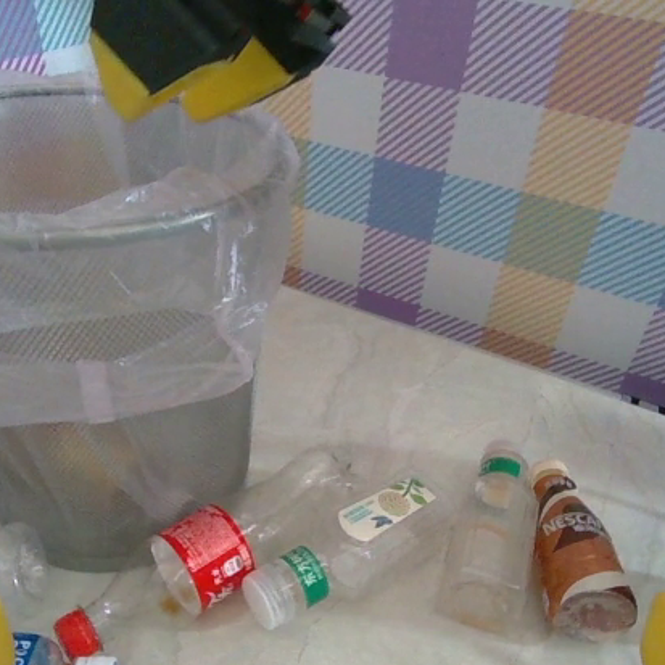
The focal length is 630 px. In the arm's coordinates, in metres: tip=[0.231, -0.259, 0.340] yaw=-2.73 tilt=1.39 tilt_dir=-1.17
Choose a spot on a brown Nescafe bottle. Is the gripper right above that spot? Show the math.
Brown Nescafe bottle: at (590, 596)
Going straight down, the gripper lands: below the picture
Error right in the picture ~ 0.196 m
Error up in the picture ~ 0.199 m
Picture right, in the arm's axes = (cos(yaw), sin(yaw)) = (cos(-2.73), sin(-2.73)) = (-0.916, -0.400)
Picture up, in the arm's axes = (-sin(yaw), cos(yaw)) = (0.400, -0.916)
Move = error right * picture right + error up * picture up = 0.196 * (-0.916, -0.400) + 0.199 * (0.400, -0.916) = (-0.100, -0.261) m
Target = tip + move = (0.231, -0.259) + (-0.100, -0.261) = (0.131, -0.520) m
Length of the move = sqrt((-0.100)**2 + (-0.261)**2) = 0.280 m
Lined up (within 0.02 m)? 0.280 >= 0.02, so no
